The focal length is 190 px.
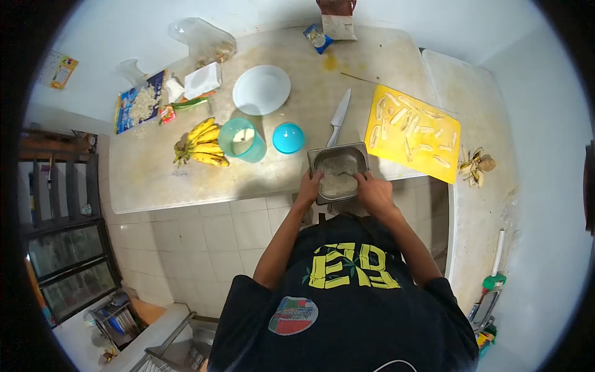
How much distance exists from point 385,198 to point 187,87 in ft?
2.739

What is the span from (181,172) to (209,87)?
0.364m

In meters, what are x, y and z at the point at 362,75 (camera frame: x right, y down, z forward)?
(0.220, -0.448, 0.639)

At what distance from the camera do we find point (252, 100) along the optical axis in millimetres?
621

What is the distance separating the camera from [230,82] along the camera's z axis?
643 millimetres

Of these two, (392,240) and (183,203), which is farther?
(183,203)

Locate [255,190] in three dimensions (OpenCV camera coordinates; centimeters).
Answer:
(-18.7, 0.7, 65.9)

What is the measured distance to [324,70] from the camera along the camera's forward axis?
64.5cm

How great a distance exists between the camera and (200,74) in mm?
585

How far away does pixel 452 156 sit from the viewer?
627 millimetres

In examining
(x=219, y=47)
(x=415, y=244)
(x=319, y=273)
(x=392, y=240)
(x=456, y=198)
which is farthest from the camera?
(x=456, y=198)

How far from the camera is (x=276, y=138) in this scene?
2.147 feet

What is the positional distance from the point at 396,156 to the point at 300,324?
0.626 m

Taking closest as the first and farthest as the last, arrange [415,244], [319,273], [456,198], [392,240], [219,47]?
1. [319,273]
2. [415,244]
3. [392,240]
4. [219,47]
5. [456,198]

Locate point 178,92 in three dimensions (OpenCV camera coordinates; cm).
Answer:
(-56.0, -41.7, 60.4)

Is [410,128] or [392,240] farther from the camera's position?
[410,128]

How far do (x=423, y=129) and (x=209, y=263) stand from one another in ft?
5.539

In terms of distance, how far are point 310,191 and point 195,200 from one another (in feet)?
1.538

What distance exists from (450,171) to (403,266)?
53.3 cm

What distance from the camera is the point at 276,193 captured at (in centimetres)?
67.7

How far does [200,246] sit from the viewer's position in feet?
4.332

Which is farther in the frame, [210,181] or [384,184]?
[210,181]

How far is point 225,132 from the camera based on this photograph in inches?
19.72
